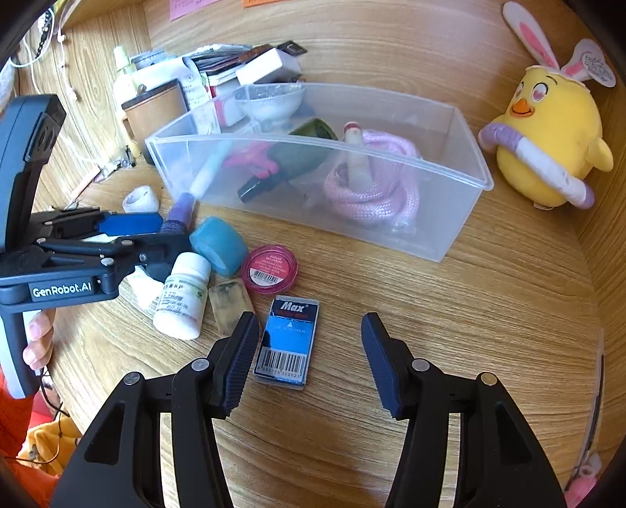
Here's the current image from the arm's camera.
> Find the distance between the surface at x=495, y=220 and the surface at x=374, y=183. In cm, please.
15.0
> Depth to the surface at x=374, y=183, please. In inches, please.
5.0
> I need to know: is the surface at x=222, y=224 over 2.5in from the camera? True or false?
true
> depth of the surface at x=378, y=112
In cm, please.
21.7
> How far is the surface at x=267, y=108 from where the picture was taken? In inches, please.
10.5
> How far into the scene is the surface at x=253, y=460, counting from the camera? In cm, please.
8.8
